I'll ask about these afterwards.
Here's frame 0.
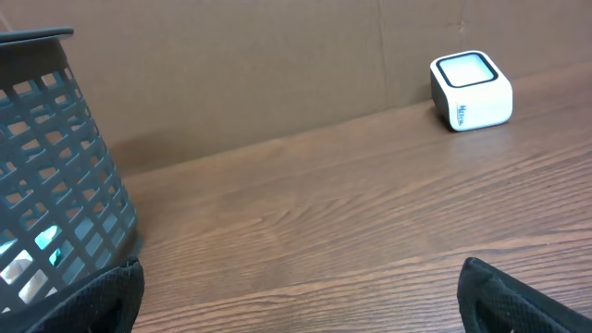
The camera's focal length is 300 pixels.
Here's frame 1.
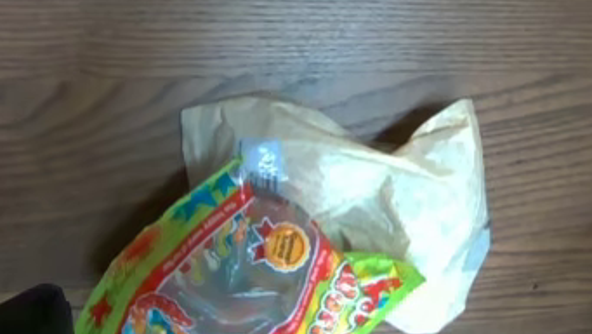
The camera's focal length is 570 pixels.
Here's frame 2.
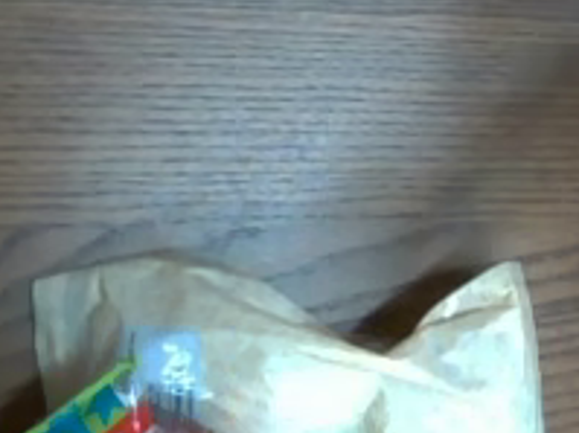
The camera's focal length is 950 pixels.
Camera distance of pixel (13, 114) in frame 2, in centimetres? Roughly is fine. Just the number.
35
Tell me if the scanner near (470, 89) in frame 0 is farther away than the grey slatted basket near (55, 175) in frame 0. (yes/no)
yes
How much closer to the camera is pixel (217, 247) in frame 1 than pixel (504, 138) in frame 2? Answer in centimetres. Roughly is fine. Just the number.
9
